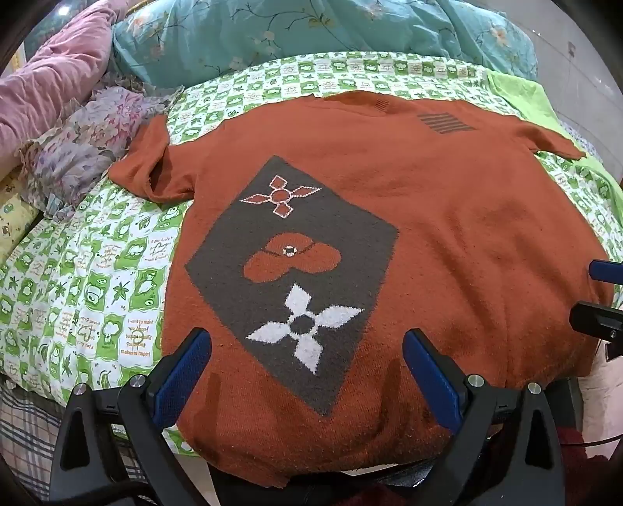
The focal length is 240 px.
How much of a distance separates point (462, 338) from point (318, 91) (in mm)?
489

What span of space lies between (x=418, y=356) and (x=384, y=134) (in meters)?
0.29

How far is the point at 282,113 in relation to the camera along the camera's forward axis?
0.33 meters

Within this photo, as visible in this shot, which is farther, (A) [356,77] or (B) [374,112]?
(A) [356,77]

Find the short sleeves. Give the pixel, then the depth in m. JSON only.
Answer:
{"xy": [144, 171], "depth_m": 0.258}

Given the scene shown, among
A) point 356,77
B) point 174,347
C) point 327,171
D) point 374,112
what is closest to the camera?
point 174,347

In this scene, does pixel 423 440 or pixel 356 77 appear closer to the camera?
pixel 423 440

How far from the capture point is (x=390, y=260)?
0.17 meters

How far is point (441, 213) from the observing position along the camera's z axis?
0.613ft

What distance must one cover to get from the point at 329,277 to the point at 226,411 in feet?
0.37

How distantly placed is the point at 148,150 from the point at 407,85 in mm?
573

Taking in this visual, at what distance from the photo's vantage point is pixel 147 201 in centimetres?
26.9

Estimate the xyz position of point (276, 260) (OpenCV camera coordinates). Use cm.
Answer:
(-2.3, -0.1, 17.8)

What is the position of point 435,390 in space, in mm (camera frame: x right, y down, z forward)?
(49, 49, 72)

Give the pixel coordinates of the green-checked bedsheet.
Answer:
(90, 280)

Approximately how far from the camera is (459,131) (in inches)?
11.00

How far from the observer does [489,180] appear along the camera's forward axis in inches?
7.97

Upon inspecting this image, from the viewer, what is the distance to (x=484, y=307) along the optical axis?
0.438 ft

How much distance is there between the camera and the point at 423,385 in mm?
83
